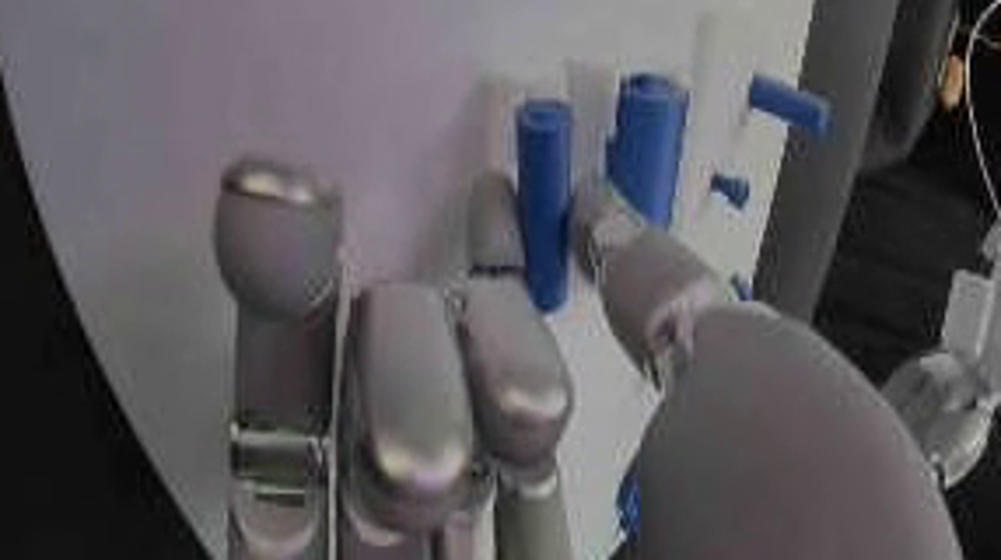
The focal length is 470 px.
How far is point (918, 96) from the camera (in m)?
1.119
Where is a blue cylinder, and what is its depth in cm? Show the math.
Pixel: (645, 152)
Opposite edges: (610, 143), (680, 153)
Span in pixels = √((680 - 610)² + (153 - 143)²) = 71 px
True span ≈ 2.3 cm
Distance from the camera = focal length · true span / span in pixels = 470 · 2.3 / 71 = 15.2 cm
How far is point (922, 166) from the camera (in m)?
2.404
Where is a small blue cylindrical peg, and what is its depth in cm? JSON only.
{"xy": [803, 110], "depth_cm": 21.6}
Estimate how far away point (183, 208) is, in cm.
8.0
